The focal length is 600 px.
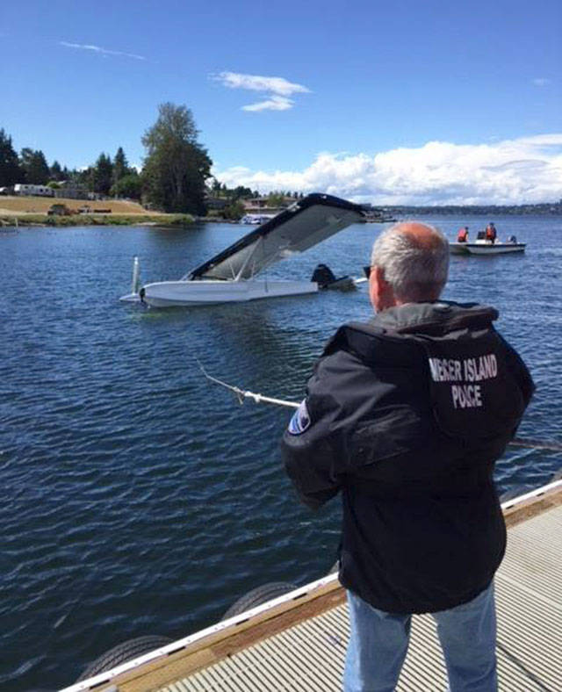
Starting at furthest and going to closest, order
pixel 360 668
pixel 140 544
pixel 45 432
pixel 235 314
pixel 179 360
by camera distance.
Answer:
pixel 235 314
pixel 179 360
pixel 45 432
pixel 140 544
pixel 360 668

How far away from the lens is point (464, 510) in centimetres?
242

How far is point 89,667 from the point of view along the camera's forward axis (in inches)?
187

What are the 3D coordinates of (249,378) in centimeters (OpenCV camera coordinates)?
(-81, 86, 1567)

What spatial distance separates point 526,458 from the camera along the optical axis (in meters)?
11.1

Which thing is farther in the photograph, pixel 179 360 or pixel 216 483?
pixel 179 360

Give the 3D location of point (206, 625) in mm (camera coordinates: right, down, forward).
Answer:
(-825, 3111, 6707)

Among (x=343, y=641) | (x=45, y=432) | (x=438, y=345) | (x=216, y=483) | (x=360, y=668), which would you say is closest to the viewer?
(x=438, y=345)

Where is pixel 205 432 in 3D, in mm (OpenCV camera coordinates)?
(-1481, 1706, 11891)

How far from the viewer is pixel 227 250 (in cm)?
2614

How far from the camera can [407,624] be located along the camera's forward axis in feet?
8.74

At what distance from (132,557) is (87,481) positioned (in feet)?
7.87

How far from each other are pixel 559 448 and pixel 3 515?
25.2 ft

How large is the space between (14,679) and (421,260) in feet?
19.6

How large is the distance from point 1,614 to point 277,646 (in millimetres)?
4168

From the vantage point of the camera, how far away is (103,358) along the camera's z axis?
17.5 meters

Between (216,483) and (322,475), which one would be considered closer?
(322,475)

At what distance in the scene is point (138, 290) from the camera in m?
28.0

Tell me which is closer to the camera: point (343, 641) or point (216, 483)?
point (343, 641)

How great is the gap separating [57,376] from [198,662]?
42.1 feet

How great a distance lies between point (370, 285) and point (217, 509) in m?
7.14

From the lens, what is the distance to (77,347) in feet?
62.0

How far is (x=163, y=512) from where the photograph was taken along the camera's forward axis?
896 cm
